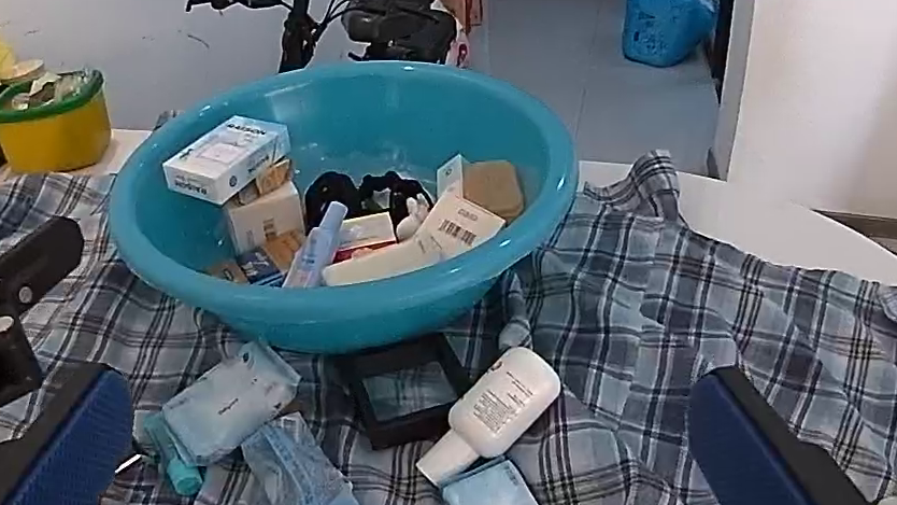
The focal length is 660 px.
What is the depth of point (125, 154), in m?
0.725
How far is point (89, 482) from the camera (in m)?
0.088
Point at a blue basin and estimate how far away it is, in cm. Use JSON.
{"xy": [368, 116], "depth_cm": 62.2}
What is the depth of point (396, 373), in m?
0.416
